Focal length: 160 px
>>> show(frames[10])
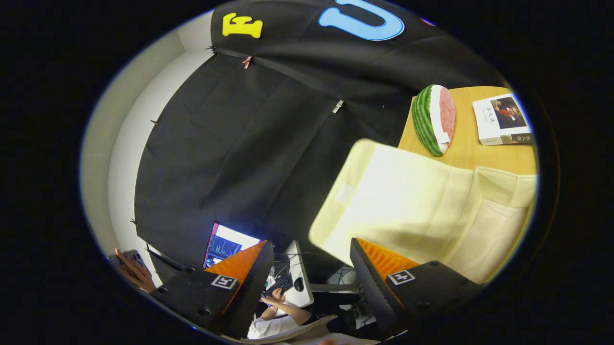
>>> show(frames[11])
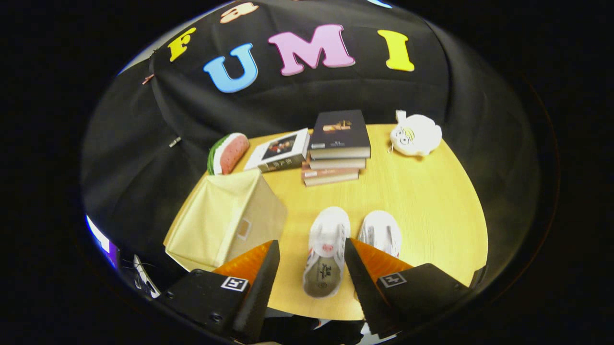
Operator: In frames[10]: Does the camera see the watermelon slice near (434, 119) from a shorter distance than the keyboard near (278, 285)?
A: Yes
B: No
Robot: A
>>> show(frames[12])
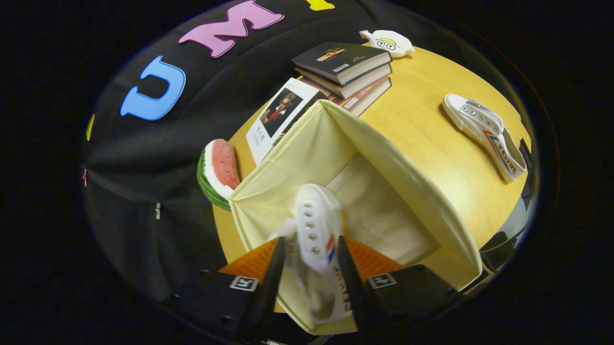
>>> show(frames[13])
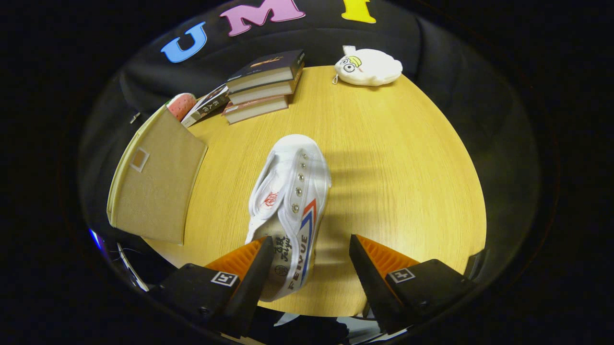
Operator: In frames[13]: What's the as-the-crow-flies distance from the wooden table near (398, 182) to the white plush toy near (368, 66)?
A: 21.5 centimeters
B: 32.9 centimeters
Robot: B
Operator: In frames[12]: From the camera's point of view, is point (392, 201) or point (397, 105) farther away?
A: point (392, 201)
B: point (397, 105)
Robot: B
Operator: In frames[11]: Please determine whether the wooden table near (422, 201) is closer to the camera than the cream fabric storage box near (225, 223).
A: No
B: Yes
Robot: B
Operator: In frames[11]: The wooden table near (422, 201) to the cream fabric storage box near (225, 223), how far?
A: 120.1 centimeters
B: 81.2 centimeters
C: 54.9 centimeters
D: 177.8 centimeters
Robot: C
